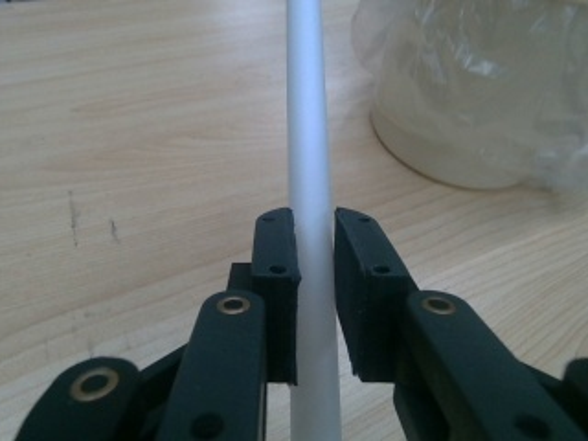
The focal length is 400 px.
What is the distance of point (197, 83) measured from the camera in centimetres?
31.7

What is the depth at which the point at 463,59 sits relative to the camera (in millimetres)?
209

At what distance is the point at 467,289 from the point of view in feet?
0.766

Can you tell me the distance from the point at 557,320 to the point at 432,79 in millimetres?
151

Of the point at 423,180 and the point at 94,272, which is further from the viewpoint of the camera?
the point at 423,180

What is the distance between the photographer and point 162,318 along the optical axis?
0.197m

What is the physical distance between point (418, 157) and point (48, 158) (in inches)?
9.60

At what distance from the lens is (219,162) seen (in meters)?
0.267

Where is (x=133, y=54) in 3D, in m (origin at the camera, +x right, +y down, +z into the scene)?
(-0.137, -0.142, 0.331)

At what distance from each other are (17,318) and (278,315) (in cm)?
17.4

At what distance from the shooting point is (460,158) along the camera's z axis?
10.07 inches

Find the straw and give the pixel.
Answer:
[309, 184]

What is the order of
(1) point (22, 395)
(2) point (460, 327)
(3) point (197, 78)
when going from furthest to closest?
(3) point (197, 78) > (1) point (22, 395) > (2) point (460, 327)

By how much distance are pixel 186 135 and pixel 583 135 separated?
0.246 meters

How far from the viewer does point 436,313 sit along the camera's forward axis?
0.233 feet

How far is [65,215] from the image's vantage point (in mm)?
226

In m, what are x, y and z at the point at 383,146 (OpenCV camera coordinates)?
(0.065, -0.055, 0.298)

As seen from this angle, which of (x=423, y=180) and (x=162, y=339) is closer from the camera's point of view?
(x=162, y=339)
